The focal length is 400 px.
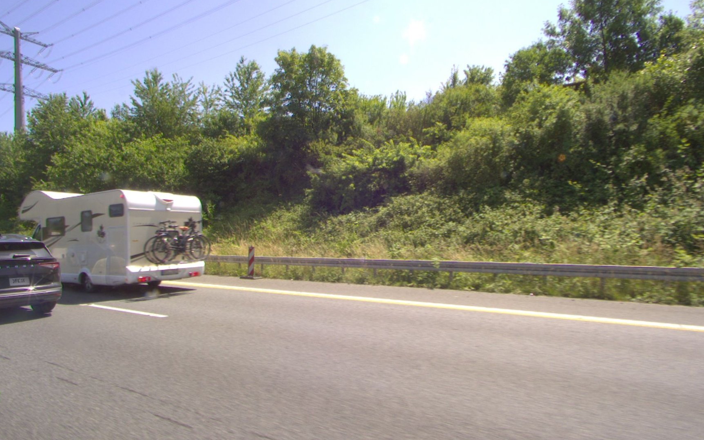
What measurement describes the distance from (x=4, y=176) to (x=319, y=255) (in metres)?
49.2

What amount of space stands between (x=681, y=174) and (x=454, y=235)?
7347 mm

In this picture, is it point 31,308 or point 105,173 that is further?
point 105,173

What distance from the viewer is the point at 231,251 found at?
20.8 meters

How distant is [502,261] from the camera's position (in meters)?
12.1

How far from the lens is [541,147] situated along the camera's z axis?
16.7 meters

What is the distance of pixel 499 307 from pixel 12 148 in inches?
2594

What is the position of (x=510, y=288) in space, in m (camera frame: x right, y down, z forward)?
(4.35, 1.81, 10.95)

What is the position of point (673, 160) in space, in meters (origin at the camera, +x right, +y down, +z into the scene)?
(11.18, -1.97, 13.97)

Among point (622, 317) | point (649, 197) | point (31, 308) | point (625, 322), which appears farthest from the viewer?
point (649, 197)

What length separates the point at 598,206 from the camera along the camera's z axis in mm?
13785

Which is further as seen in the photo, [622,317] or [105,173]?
[105,173]

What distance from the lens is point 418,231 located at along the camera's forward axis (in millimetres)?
16114

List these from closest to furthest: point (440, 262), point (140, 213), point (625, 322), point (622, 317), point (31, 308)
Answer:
point (625, 322)
point (622, 317)
point (31, 308)
point (140, 213)
point (440, 262)

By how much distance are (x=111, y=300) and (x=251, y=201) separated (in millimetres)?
17473

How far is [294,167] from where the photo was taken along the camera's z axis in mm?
26004

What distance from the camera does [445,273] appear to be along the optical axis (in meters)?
12.8

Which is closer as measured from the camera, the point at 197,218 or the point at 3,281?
the point at 3,281

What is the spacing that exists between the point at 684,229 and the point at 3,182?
61977 mm

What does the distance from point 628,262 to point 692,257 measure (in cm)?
131

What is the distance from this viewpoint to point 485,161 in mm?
17446

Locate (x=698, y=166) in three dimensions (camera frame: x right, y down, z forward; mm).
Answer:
(11399, -1676, 13192)

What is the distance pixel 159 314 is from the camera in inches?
314
